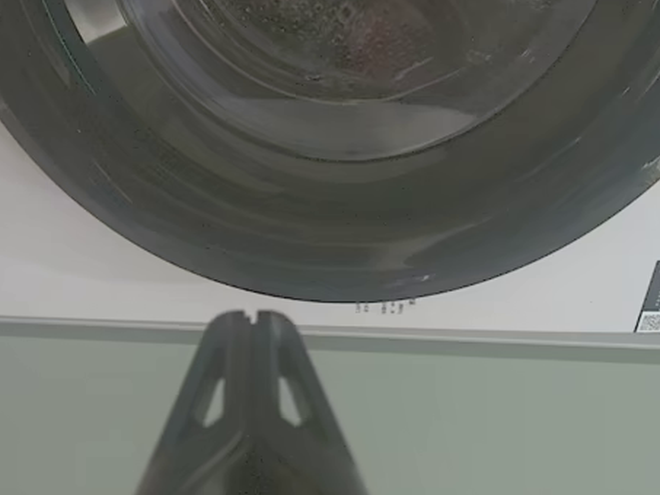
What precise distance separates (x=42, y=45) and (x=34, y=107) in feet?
0.135

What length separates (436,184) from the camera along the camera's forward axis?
1.674 feet

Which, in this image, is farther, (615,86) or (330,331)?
(330,331)

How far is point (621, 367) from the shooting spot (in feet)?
2.057

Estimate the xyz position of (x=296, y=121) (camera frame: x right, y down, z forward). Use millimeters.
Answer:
(-25, -91, 525)

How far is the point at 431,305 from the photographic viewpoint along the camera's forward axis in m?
0.587

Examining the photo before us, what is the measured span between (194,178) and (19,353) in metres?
0.300

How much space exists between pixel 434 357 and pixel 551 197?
7.67 inches

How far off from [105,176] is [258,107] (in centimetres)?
12.2

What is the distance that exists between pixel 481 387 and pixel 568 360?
0.257 ft

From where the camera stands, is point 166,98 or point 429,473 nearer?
point 166,98

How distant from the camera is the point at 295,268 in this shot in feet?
1.730

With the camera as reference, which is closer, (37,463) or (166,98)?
(166,98)

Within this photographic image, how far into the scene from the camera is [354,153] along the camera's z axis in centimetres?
51.4

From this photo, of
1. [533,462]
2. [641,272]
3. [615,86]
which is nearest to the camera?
[615,86]

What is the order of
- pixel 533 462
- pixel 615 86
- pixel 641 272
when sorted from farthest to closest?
pixel 533 462
pixel 641 272
pixel 615 86

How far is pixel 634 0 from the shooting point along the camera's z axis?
17.56 inches

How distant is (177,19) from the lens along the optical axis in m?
0.505

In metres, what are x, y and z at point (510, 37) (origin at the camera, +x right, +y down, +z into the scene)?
(0.116, -0.136, 0.480)

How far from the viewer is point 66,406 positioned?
27.40 inches

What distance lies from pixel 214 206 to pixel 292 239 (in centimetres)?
6.1

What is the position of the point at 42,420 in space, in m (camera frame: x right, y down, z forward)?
(-0.298, 0.179, 0.708)

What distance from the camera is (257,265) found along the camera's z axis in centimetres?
52.6
